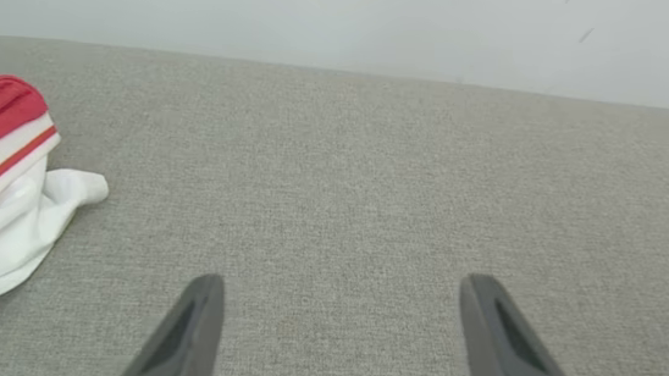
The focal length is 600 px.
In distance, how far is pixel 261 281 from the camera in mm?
256

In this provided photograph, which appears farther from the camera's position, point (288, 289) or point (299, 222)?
point (299, 222)

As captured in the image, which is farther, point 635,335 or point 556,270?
point 556,270

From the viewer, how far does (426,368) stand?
0.761 feet

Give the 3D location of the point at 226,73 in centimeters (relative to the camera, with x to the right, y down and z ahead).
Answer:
(-7.6, -7.8, 41.7)

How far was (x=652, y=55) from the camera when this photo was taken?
638 millimetres

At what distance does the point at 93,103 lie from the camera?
0.36 m

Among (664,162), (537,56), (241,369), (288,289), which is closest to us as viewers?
(241,369)

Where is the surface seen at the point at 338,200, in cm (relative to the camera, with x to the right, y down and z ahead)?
(0.1, 0.7, 30.4)

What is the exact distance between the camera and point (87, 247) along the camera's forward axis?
0.848 ft

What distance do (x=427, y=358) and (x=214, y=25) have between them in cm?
44.9

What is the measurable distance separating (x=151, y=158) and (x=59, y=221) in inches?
2.74

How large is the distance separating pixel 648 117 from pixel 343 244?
319 millimetres

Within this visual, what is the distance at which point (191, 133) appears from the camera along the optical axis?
0.34 m

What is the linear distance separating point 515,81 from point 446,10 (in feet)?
0.38

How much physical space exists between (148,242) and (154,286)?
0.03m

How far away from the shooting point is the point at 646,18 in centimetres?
61.5

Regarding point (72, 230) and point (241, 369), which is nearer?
point (241, 369)

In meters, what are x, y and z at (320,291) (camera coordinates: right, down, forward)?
(-0.007, 0.045, 0.255)

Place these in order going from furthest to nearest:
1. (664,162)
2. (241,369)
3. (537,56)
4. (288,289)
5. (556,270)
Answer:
(537,56)
(664,162)
(556,270)
(288,289)
(241,369)

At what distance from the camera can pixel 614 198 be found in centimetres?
34.4

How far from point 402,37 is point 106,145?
0.37 meters

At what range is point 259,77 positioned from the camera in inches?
16.38
